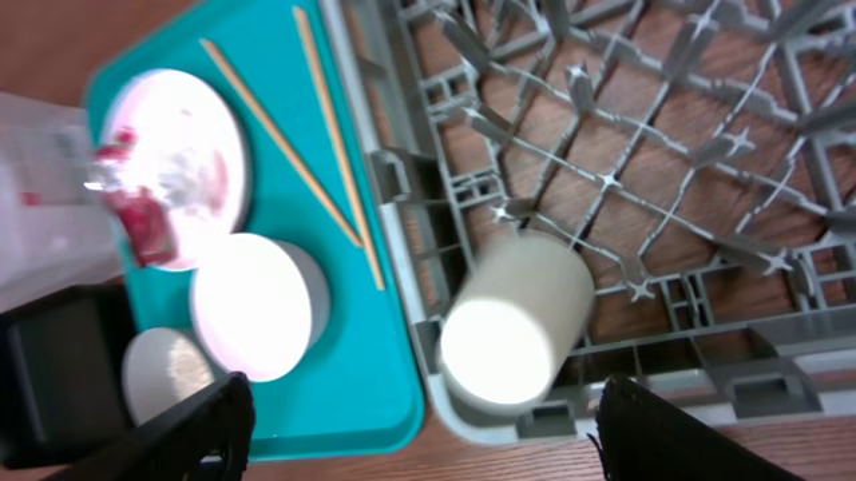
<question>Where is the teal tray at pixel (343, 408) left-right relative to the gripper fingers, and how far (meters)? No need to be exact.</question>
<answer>0.07 meters left.</answer>
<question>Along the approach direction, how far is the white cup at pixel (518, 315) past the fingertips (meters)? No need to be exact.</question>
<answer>0.10 meters.</answer>
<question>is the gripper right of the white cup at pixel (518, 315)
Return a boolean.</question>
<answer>False</answer>
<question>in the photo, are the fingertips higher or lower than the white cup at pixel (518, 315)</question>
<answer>Lower.</answer>
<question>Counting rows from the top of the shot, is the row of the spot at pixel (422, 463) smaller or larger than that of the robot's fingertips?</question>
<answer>Larger.</answer>
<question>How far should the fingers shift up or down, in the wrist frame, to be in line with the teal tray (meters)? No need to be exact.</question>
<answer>0.22 meters down.</answer>
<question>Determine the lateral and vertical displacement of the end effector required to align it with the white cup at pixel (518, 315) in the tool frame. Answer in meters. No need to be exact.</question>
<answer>0.04 meters right and 0.04 meters down.</answer>
